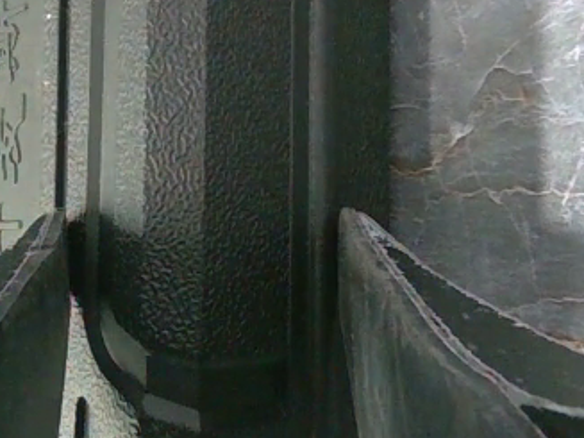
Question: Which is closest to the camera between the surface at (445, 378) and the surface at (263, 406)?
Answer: The surface at (445, 378).

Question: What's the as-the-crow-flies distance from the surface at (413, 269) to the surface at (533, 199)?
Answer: 46 mm.

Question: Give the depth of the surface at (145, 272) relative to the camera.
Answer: 134 mm.

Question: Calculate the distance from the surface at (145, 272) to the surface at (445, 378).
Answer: 63 mm.

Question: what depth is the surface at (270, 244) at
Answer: 135 mm.

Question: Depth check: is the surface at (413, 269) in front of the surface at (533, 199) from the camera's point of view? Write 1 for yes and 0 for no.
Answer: 1

